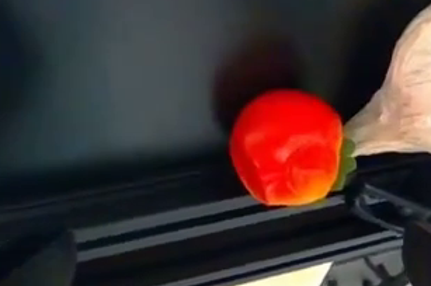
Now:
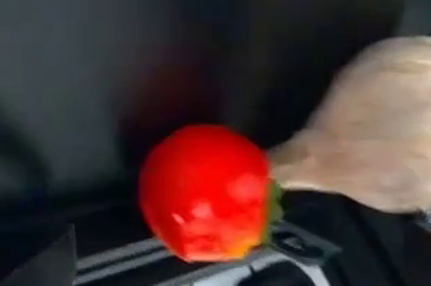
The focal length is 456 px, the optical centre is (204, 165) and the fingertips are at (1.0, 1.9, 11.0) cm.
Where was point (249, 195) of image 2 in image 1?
[318, 142]
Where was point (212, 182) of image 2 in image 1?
[284, 130]
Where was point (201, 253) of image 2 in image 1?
[278, 195]
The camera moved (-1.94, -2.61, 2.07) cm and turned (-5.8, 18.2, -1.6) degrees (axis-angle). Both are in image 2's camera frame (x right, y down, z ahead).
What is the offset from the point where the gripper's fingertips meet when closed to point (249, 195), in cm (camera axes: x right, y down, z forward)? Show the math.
Same point in image 1: (318, 142)
Lens distortion: small
Corrected for the turn = (318, 142) rotated by (5.8, -18.2, 1.6) degrees = (172, 97)
Disparity in y = 97 - 195 = -98 px
Pixels from centre = 97 - 165 = -68 px
Depth = (focal length * move down - pixels from centre * move ahead) / disparity = (456 * (-2.61) - (-68) * 2.07) / (-98) = (-1190.16 - (-140.76)) / (-98) = -1049.4 / (-98) = 10.7 cm
Right of the camera = (x - centre x) * depth / focal length = (249 - 204) * 10.7 / 456 = 1.1 cm
Down from the camera = (y - centre y) * depth / focal length = (195 - 165) * 10.7 / 456 = 0.7 cm
From the fingertips = (right, down, depth) - fingertips = (1.1, 0.7, 10.7) - (1.0, 1.9, 11.0) = (0.1, -1.2, -0.3) cm
Between the fingers? maybe
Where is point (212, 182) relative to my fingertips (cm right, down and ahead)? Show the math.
Same point in image 1: (284, 130)
Lens distortion: small
Corrected for the turn = (284, 130) rotated by (5.8, -18.2, 1.6) degrees = (139, 83)
Disparity in y = 83 - 182 = -99 px
Pixels from centre = 83 - 165 = -82 px
Depth = (focal length * move down - pixels from centre * move ahead) / disparity = (456 * (-2.61) - (-82) * 2.07) / (-99) = (-1190.16 - (-169.74)) / (-99) = -1020.42 / (-99) = 10.3 cm
Right of the camera = (x - centre x) * depth / focal length = (212 - 204) * 10.3 / 456 = 0.2 cm
Down from the camera = (y - centre y) * depth / focal length = (182 - 165) * 10.3 / 456 = 0.4 cm
From the fingertips = (right, down, depth) - fingertips = (0.2, 0.4, 10.3) - (1.0, 1.9, 11.0) = (-0.8, -1.5, -0.7) cm
Between the fingers? maybe
